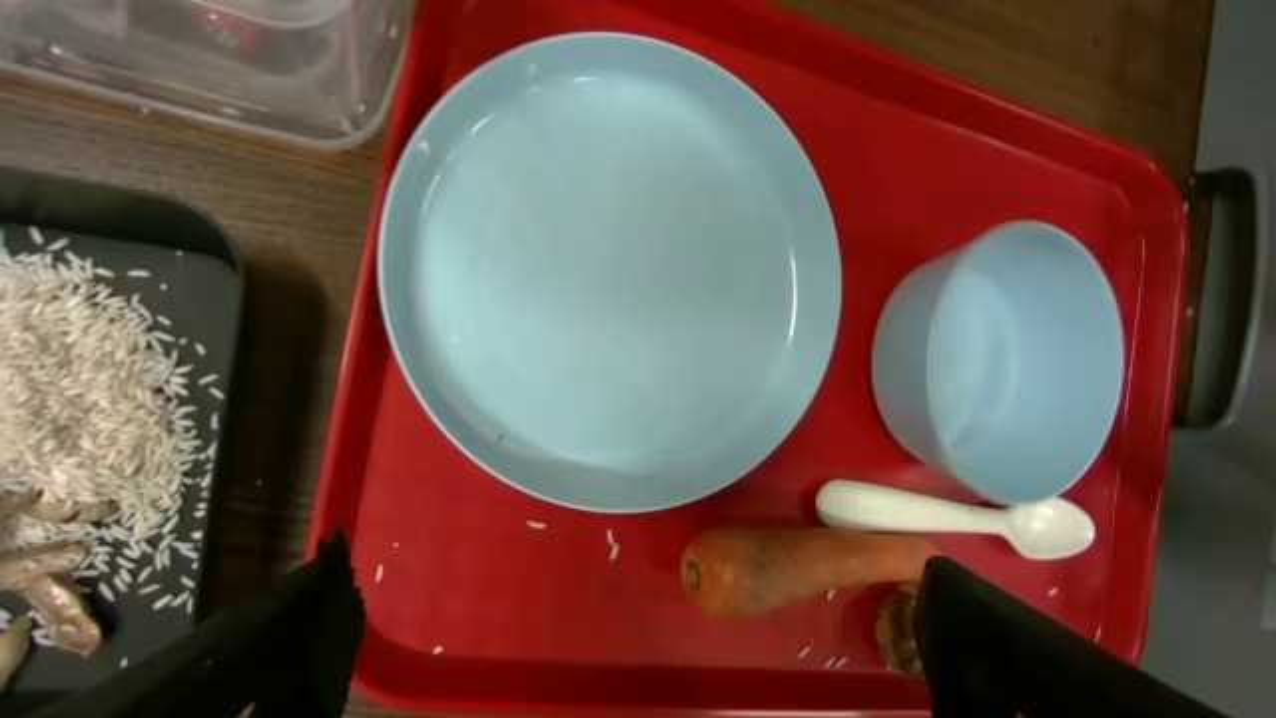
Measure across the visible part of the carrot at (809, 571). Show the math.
True size ≈ 2.8 cm
Endpoints: (809, 527), (809, 599)
Size in the image = 599 - 527 = 72 px
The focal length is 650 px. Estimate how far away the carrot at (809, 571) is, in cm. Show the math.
Distance from the camera = focal length * true size / size in the image = 650 * 2.8 / 72 = 25.3 cm
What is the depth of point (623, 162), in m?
0.27
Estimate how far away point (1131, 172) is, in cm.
34.7
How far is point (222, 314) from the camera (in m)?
0.23
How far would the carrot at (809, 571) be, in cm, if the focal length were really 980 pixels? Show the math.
Distance from the camera = focal length * true size / size in the image = 980 * 2.8 / 72 = 38.1 cm
